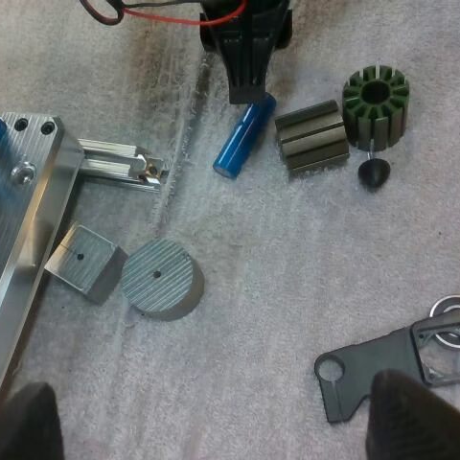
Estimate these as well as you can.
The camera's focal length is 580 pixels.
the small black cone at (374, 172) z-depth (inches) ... 15
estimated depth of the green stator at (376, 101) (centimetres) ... 37
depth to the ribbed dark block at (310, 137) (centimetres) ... 38
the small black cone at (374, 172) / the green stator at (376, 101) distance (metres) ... 0.05
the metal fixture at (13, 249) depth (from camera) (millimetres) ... 382
